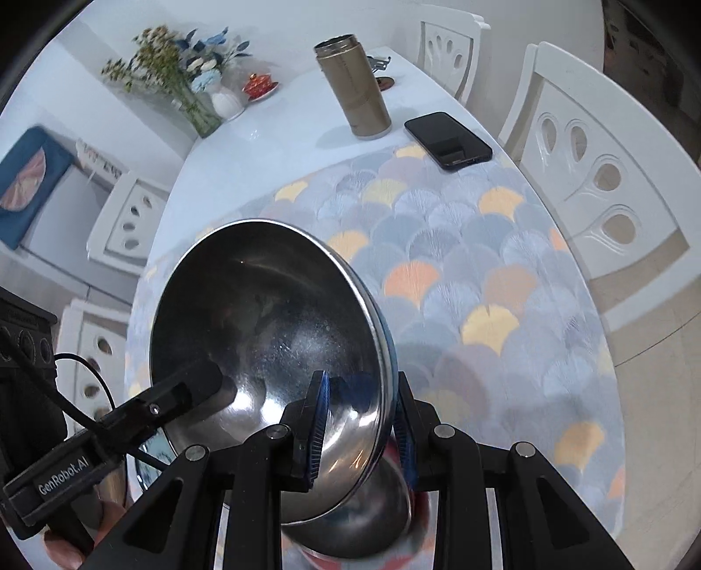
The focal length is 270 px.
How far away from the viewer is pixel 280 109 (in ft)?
2.020

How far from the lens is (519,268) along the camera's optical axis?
22.9 centimetres

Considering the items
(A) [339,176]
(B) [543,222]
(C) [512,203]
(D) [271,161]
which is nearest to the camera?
(B) [543,222]

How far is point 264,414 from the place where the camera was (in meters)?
0.140

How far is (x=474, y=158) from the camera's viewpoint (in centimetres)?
29.3

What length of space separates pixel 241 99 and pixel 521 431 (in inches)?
41.87

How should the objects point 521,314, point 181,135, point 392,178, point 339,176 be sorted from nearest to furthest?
point 521,314 < point 392,178 < point 339,176 < point 181,135

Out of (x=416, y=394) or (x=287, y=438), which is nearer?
(x=287, y=438)

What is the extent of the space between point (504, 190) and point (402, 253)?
0.494 ft

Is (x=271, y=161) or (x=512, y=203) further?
(x=271, y=161)

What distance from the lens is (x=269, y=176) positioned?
461 millimetres

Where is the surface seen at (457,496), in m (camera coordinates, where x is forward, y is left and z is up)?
(0.044, -0.025, -0.047)

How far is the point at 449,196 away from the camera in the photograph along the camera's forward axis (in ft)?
0.959

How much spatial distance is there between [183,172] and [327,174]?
0.640 meters

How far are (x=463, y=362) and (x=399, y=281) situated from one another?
0.102 metres

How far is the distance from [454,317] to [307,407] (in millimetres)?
189

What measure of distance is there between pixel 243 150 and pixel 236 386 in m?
0.618

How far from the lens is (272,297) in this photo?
0.129m

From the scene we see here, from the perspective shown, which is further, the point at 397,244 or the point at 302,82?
the point at 302,82

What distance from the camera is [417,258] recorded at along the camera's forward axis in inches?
10.81

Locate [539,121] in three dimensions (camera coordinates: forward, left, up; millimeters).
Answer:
(275, -276, 253)

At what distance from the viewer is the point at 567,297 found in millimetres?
198

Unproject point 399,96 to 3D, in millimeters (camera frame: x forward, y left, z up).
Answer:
(455, -98, 395)
